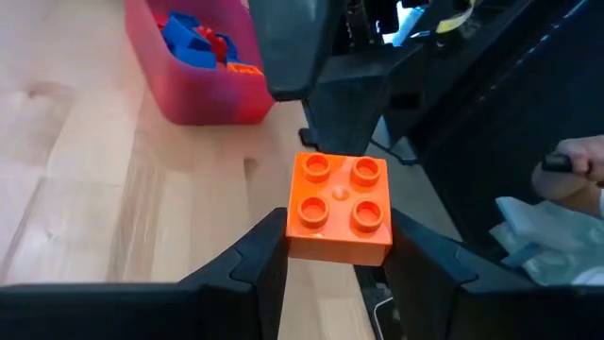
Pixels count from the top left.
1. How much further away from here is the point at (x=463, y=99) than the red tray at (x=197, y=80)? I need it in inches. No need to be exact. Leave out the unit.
68
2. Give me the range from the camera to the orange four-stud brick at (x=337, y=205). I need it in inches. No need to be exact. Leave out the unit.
4
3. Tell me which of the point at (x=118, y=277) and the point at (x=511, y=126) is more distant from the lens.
point at (x=511, y=126)
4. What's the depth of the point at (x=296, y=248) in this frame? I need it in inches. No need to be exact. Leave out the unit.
4
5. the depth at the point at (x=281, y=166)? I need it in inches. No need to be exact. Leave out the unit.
12
